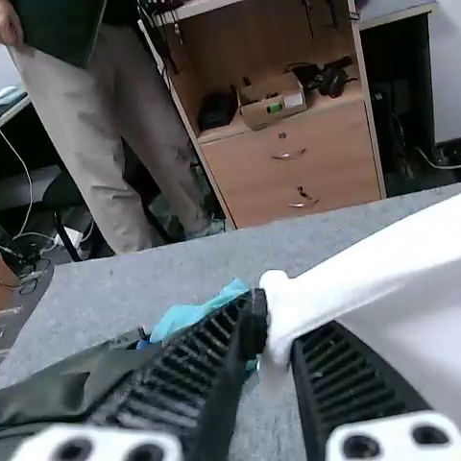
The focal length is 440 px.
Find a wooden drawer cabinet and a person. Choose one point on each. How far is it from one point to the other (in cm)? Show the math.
Wooden drawer cabinet: pixel (288, 163), depth ≈ 130.0 cm
Person: pixel (96, 125), depth ≈ 114.4 cm
Offset across the image ≈ 50.7 cm
Depth offset = 130.0 - 114.4 = 15.6 cm
Straight-line distance = √(offset across the image² + depth offset²) = √(50.7² + 15.6²) = 53.0 cm
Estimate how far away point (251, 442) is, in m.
0.42
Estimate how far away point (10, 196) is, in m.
1.66
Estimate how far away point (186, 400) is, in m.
0.09
